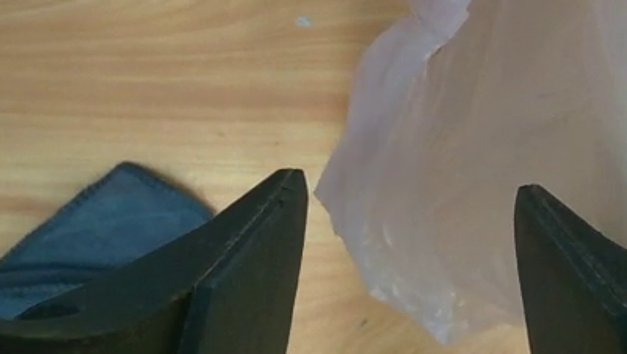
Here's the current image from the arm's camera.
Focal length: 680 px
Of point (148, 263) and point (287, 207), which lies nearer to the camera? Point (148, 263)
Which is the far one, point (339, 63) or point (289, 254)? Point (339, 63)
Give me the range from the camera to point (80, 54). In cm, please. 38.1 centimeters
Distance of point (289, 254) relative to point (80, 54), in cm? 28.8 centimeters
